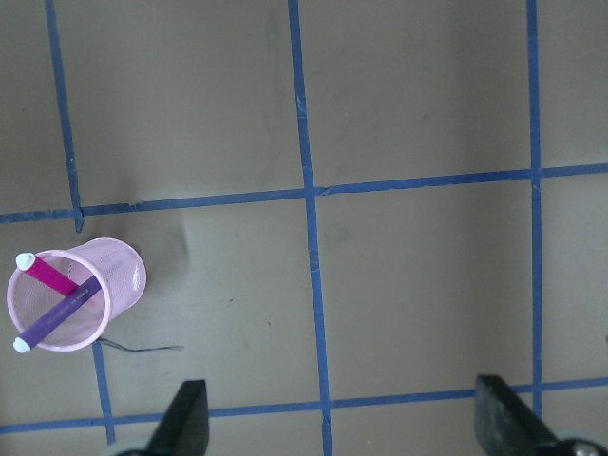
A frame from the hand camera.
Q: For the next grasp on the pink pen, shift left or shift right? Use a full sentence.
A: To grasp the pink pen, the jaws have to slide left.
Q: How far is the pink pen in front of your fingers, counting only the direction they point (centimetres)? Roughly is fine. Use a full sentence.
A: The gripper's remaining advance to be level with the pink pen is 20 cm.
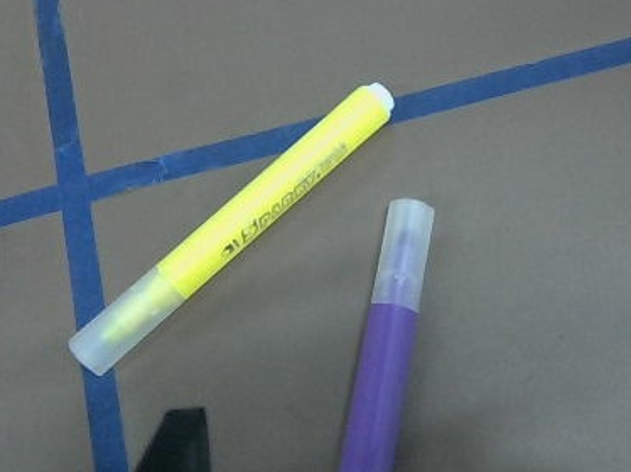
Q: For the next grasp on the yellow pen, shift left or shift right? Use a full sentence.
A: To grasp the yellow pen, the jaws have to slide left.
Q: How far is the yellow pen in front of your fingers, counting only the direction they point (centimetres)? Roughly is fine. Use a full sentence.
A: The gripper's remaining advance to be level with the yellow pen is 10 cm.
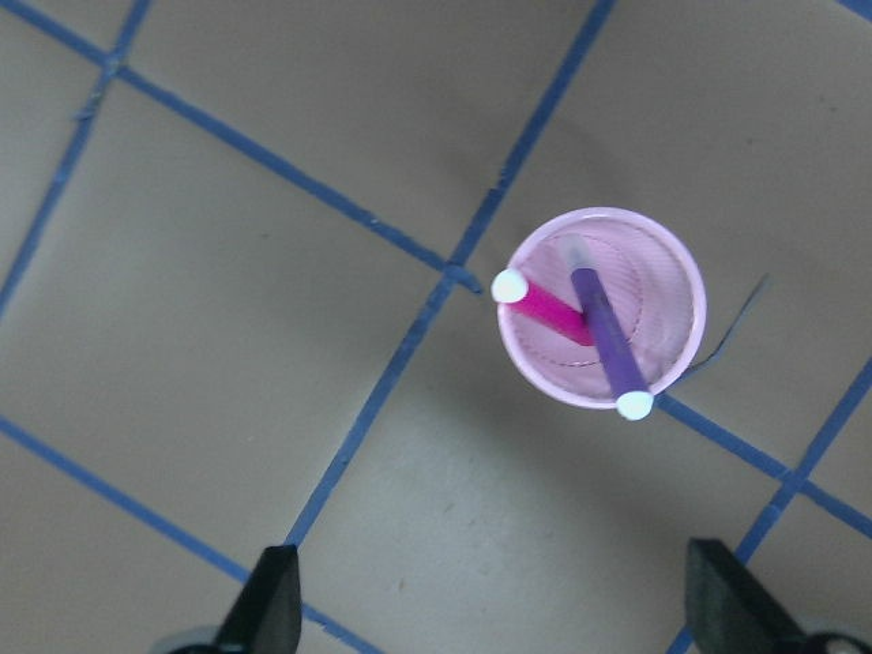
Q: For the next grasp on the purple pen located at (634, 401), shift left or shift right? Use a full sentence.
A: To grasp the purple pen located at (634, 401), the jaws have to slide right.
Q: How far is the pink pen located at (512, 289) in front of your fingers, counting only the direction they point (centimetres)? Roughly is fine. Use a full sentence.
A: The gripper's remaining advance to be level with the pink pen located at (512, 289) is 17 cm.
